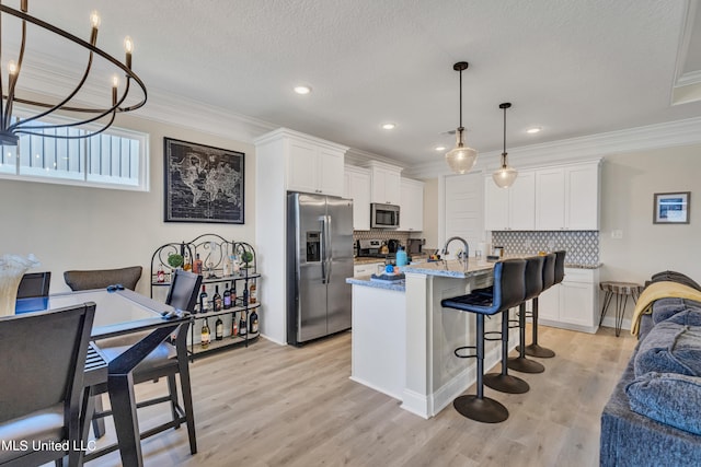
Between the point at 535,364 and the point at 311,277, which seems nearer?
the point at 535,364

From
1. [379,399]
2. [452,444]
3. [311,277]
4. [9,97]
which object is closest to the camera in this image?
[9,97]

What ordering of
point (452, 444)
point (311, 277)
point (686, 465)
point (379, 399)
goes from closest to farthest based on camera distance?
point (686, 465) < point (452, 444) < point (379, 399) < point (311, 277)

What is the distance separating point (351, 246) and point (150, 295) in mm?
2345

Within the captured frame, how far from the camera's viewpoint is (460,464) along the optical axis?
1851 mm

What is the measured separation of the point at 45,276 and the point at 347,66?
2753 millimetres

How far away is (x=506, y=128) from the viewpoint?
14.6 ft

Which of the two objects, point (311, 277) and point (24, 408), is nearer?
point (24, 408)

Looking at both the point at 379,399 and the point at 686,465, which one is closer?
the point at 686,465

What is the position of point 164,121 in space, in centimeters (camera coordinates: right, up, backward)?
(-198, 119, -350)

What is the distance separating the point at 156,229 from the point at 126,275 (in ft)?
1.89

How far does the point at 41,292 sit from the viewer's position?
2.21 metres

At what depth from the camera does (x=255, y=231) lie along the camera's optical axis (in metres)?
4.28

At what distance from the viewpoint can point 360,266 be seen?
472 cm

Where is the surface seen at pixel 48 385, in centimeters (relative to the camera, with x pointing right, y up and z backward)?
(-99, -50, -108)

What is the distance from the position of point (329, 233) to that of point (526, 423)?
267 cm

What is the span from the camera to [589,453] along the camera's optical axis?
194 cm

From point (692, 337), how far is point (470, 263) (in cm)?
146

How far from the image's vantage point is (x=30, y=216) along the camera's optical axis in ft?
8.98

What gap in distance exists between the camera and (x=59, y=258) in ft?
9.43

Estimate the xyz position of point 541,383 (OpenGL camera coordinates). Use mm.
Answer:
(1665, -1307, -2857)

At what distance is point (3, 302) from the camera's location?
1.46 metres

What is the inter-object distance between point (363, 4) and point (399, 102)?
1.58 meters
